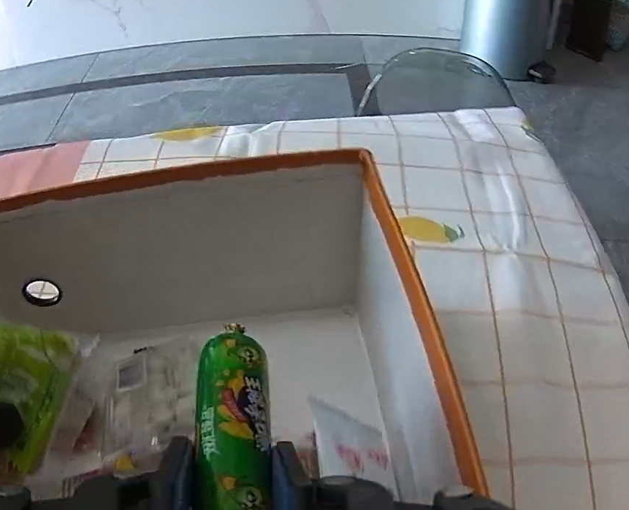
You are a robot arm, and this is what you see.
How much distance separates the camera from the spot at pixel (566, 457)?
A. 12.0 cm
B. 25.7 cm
B.
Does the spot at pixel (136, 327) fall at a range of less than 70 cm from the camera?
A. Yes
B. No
A.
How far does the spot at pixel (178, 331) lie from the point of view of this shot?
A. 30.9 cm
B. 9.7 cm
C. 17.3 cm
A.
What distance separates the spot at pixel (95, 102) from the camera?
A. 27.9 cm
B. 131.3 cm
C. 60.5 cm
B.
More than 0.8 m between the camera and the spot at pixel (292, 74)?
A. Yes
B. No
A.
